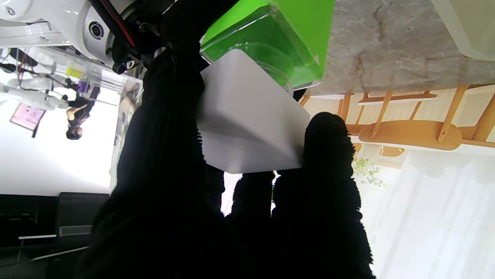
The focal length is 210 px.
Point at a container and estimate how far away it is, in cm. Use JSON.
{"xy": [270, 38], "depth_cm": 12.1}
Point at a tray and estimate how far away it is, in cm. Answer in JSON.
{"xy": [467, 27], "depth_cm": 19.6}
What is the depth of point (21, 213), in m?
3.00
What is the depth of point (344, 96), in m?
0.54
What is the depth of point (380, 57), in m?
0.34
